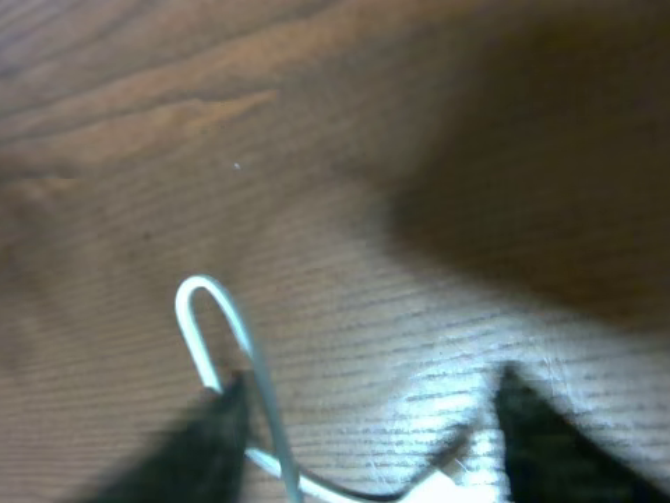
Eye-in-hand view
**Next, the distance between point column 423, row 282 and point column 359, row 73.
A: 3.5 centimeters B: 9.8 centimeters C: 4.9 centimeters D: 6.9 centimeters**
D

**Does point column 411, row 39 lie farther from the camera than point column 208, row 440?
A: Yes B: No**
A

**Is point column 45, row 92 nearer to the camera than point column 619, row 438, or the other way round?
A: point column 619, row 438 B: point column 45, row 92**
A

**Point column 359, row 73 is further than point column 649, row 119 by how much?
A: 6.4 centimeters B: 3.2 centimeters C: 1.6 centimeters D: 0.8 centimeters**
B

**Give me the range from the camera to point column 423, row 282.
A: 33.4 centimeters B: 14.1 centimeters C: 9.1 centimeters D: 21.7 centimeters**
B

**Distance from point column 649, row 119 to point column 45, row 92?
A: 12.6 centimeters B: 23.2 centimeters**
B

